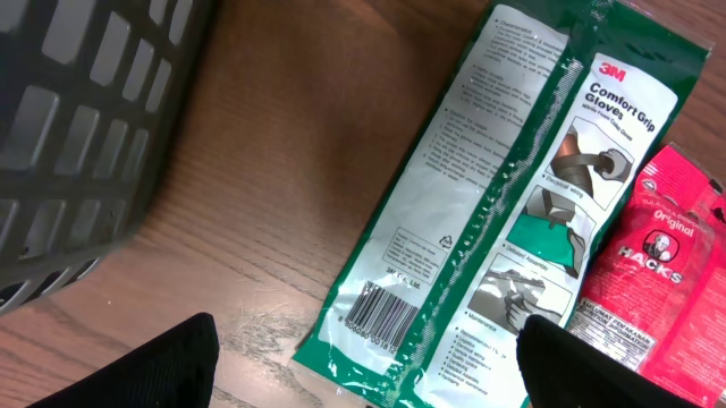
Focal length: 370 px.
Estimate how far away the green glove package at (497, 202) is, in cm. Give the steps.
Actual size ≈ 12.7 cm
Edges: (408, 154), (591, 252)
Size in pixels = √((591 − 408)² + (252 − 154)²) = 208 px
Distance from the camera = focal length × actual size ÷ size in pixels = 370 × 12.7 ÷ 208 = 22.6 cm
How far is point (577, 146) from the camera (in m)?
0.221
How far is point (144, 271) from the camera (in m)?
0.233
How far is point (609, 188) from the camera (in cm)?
22.4
